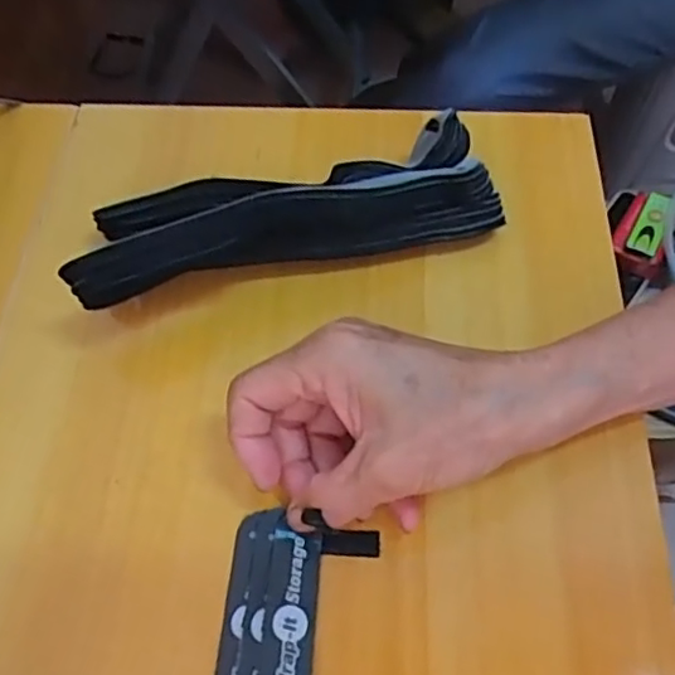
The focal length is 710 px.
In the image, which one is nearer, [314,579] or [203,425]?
[314,579]

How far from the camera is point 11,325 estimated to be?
1.123 ft

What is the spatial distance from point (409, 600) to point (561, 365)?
106 millimetres

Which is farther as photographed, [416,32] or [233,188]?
[416,32]

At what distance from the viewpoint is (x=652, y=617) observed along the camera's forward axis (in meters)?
0.270

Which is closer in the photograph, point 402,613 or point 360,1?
point 402,613

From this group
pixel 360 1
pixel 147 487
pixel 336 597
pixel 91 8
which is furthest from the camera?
pixel 91 8

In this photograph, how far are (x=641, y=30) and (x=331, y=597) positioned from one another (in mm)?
626

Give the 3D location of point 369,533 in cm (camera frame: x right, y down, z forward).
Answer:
(1.3, 7.9, 28.9)

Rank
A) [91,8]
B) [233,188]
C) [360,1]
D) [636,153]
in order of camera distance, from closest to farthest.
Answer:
[233,188] < [636,153] < [360,1] < [91,8]

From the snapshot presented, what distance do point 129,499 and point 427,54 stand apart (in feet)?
3.356

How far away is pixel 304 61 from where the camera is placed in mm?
1096

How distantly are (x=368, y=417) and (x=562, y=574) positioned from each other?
0.103 metres

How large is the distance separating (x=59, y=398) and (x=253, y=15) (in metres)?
0.858

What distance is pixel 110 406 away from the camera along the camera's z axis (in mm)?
320

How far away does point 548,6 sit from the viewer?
2.173 feet

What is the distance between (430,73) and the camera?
679 millimetres

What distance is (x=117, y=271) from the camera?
0.310 metres

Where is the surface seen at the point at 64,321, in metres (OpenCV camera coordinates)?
(-0.131, -0.008, 0.343)

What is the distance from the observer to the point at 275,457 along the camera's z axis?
279 millimetres

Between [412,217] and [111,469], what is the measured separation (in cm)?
17.9

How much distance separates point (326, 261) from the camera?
34.7cm

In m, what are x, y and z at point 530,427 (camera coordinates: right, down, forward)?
(0.068, 0.031, 0.250)
